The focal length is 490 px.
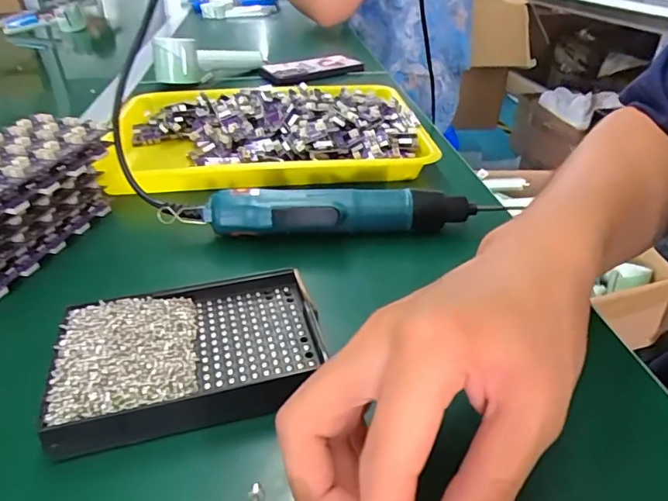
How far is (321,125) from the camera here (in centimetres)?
49.0

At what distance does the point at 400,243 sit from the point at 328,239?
5.8 cm

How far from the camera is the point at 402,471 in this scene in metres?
0.154

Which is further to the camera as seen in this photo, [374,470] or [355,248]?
[355,248]

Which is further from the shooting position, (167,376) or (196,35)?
(196,35)

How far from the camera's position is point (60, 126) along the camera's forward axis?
39.2 cm

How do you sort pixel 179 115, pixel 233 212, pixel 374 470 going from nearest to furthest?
pixel 374 470, pixel 233 212, pixel 179 115

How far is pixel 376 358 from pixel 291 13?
143.1cm

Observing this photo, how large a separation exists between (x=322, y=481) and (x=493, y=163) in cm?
221.4

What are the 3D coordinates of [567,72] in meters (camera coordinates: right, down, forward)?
(1.204, -0.916, 2.524)

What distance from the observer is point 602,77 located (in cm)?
215.6

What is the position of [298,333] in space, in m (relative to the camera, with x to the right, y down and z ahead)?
(-0.020, 0.047, 0.280)

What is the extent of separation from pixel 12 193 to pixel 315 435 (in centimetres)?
28.0

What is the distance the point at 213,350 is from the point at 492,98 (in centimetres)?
180.4

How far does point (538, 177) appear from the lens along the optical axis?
1137 millimetres

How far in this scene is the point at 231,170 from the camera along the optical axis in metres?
0.431

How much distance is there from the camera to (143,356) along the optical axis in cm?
25.3

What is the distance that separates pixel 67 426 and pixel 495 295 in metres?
0.193

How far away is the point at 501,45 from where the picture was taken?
1.613 meters

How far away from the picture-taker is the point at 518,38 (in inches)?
63.53

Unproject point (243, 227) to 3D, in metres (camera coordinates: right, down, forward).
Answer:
(-0.068, -0.017, 0.369)

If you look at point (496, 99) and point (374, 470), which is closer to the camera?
point (374, 470)

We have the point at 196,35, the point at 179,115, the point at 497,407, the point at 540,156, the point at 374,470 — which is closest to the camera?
the point at 374,470
